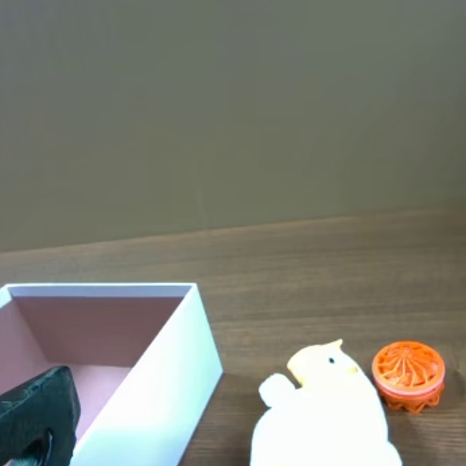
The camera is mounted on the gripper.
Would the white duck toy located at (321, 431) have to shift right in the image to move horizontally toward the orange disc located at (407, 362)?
yes

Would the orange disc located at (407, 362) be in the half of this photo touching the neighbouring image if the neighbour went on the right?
yes

